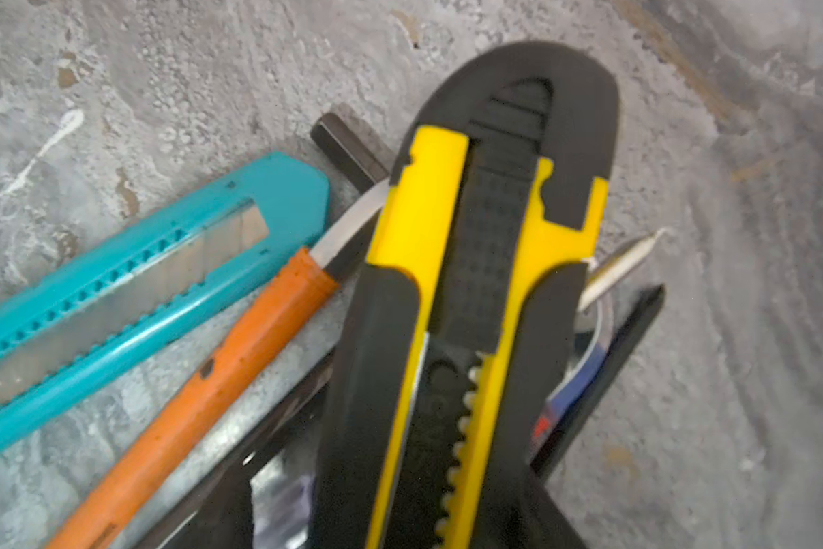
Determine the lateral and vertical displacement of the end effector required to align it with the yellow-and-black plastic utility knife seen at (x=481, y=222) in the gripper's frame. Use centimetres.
2.0 cm right, 5.4 cm up
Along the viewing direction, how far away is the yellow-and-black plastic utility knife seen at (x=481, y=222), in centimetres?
7.7 cm
